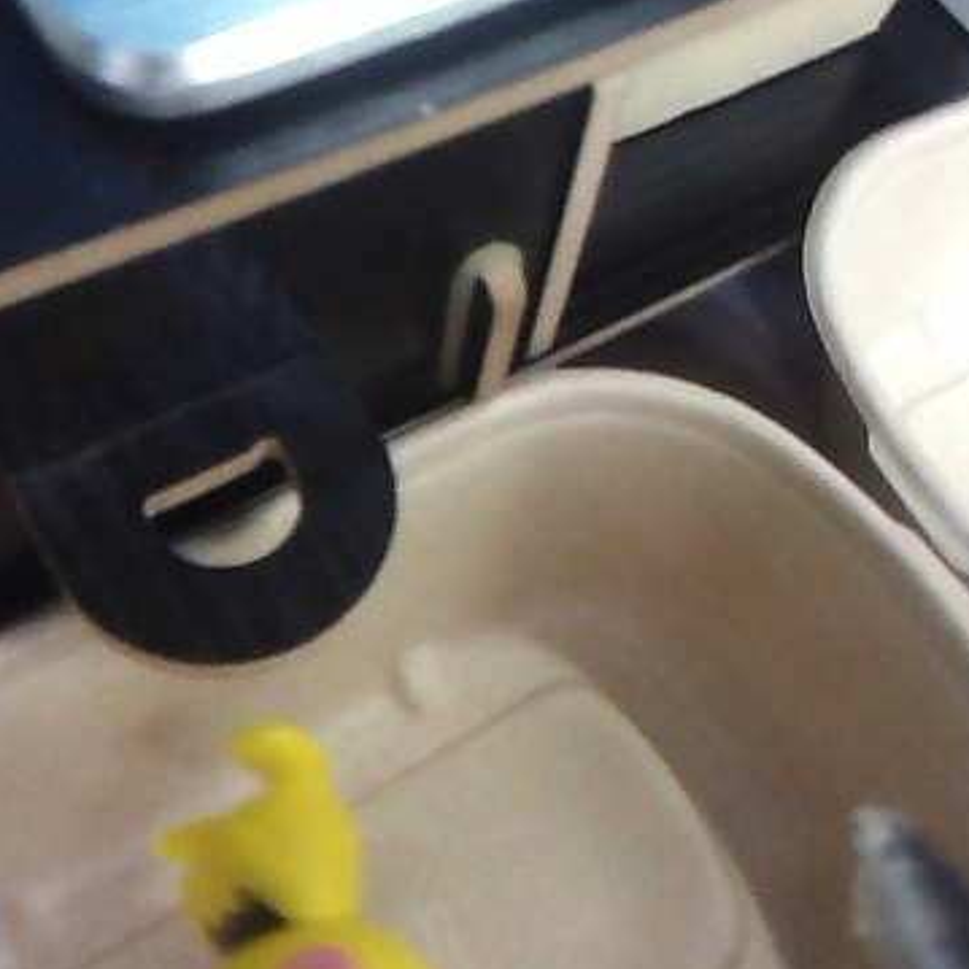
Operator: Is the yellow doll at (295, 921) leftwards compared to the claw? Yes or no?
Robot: Yes.
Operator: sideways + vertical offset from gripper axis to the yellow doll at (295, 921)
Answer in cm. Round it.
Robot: Shift 2 centimeters to the left and 5 centimeters down.
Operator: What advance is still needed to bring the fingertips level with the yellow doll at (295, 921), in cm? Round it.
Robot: Around 4 centimeters to go.
